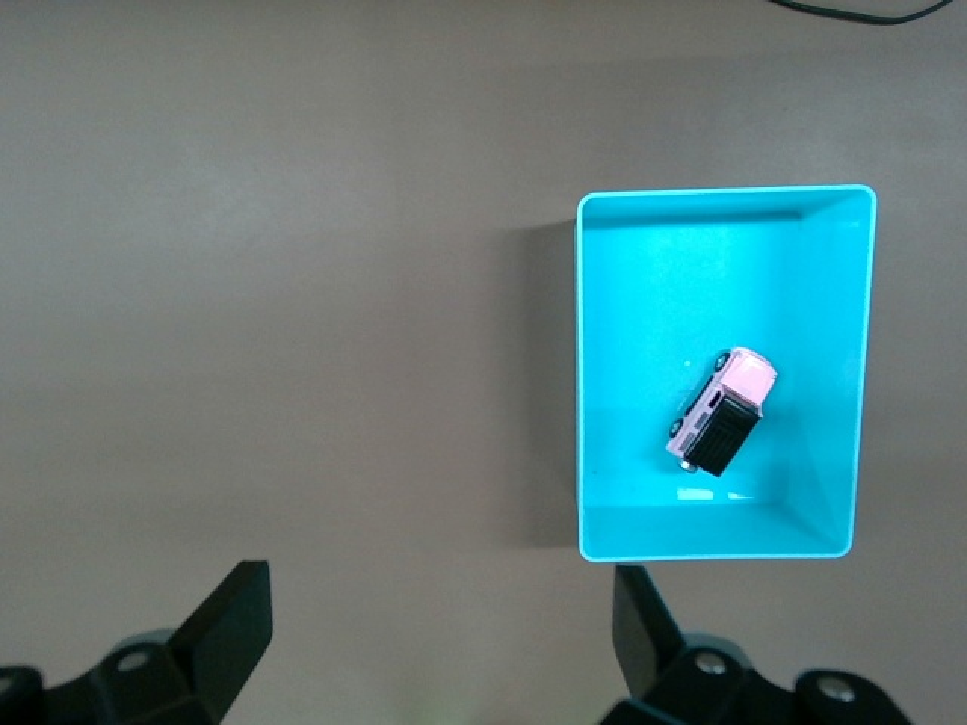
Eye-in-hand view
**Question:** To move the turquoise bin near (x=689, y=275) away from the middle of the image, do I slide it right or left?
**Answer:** Right

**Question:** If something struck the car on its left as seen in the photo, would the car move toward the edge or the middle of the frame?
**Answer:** The edge

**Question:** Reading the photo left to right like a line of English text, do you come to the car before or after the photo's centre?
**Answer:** After

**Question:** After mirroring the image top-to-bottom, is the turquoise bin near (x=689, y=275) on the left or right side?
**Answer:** Right

